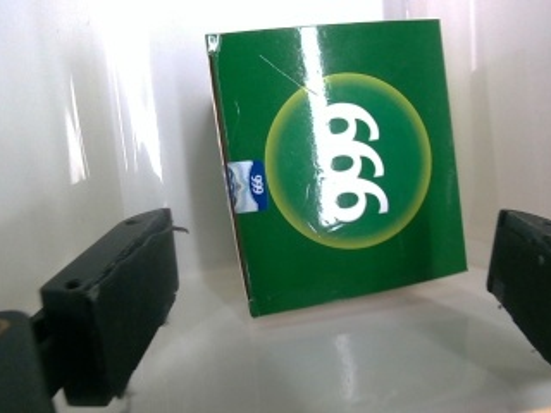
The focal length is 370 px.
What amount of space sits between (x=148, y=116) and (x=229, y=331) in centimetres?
11.4

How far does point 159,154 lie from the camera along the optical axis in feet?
0.608

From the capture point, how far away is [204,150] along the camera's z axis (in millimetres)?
187

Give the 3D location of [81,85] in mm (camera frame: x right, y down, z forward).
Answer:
(-90, -57, 180)

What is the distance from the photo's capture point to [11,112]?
177 millimetres

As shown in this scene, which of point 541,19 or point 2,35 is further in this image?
point 541,19

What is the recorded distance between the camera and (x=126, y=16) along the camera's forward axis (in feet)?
0.589

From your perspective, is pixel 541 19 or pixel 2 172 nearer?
pixel 2 172

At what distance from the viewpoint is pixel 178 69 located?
184 mm

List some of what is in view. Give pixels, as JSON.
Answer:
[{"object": "green box", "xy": [338, 162]}]

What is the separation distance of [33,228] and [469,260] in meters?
0.228

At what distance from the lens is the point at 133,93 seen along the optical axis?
182 millimetres

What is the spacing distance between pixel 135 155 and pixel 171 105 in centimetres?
3.0

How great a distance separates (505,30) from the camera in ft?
0.669

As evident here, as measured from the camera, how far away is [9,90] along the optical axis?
0.177 metres

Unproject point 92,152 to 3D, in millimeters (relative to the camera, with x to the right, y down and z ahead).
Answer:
(-86, -26, 182)

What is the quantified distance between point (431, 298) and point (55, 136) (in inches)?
8.26
